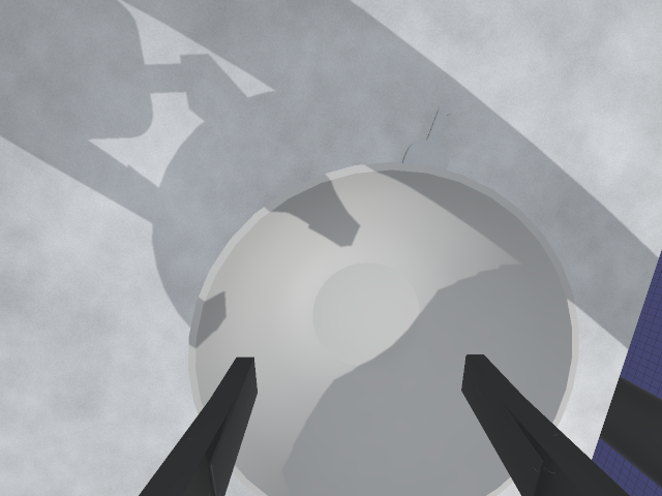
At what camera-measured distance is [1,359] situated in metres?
0.182

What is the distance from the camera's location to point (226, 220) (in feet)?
0.579

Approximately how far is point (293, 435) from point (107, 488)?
0.475ft

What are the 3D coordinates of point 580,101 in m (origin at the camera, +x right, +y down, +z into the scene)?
(0.149, -0.087, 0.176)

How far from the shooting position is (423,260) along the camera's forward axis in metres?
0.175

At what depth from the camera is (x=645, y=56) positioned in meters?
0.174

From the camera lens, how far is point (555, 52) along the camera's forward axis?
172mm

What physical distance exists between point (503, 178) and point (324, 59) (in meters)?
0.127

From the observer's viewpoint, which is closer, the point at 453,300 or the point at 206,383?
the point at 206,383

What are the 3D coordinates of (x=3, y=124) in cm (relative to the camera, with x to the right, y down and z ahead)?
(-18.3, -6.9, 16.5)

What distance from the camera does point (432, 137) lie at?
0.173m

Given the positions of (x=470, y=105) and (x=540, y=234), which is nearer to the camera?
(x=540, y=234)

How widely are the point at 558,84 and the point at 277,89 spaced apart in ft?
0.539

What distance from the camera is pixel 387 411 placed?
17.8 cm

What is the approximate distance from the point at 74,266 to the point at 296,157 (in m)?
0.147

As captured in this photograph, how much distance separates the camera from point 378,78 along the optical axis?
0.170 metres

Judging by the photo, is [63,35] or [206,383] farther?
[63,35]
